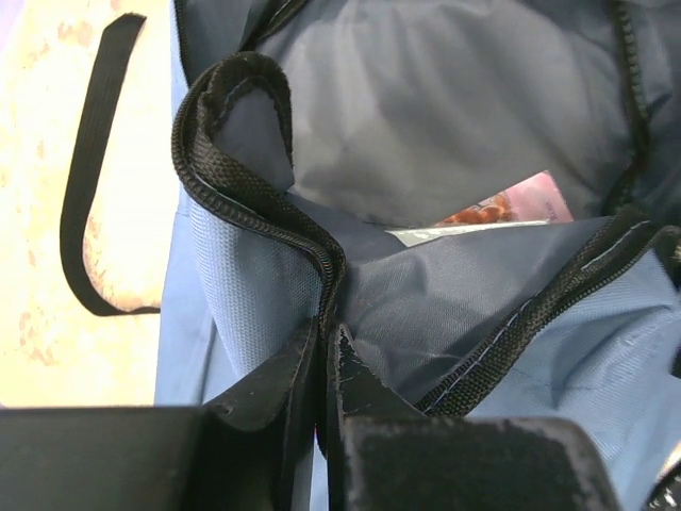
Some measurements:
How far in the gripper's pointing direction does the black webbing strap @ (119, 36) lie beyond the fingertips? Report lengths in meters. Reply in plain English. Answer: The black webbing strap @ (119, 36) is 0.338 m ahead.
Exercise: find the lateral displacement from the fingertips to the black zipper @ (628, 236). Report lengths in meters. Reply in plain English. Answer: Estimate: 0.106 m right.
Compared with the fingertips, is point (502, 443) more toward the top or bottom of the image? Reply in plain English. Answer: Point (502, 443) is nearer the bottom of the image than the fingertips.
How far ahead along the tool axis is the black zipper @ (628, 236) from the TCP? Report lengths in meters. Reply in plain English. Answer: Looks like 0.020 m.
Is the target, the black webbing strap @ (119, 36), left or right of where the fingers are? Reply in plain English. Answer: From what I can see, left.
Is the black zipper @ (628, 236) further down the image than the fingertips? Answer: No.
